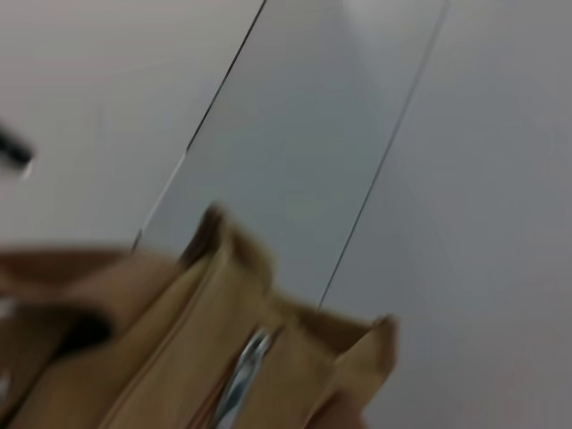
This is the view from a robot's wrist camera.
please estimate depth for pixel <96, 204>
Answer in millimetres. 868 mm
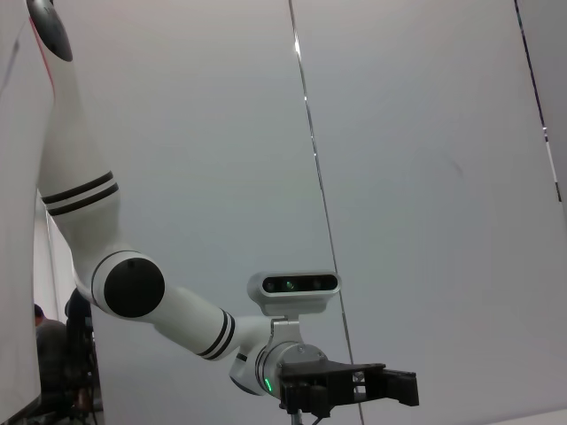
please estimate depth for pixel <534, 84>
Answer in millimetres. 940 mm
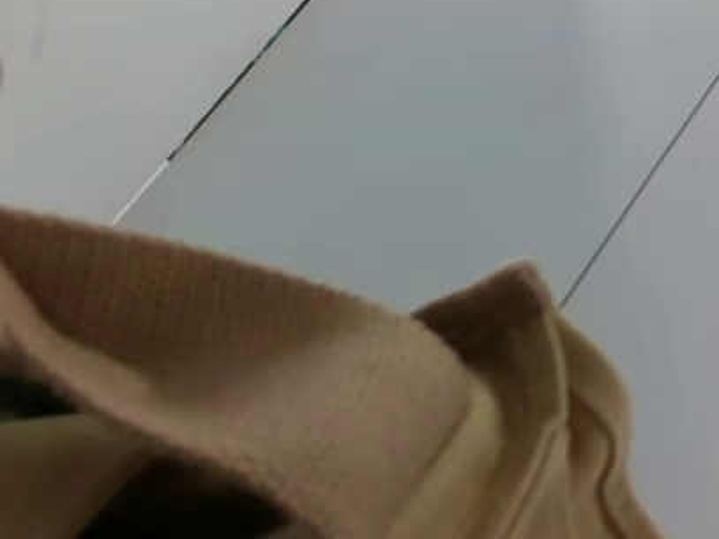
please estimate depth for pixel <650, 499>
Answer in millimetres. 648 mm
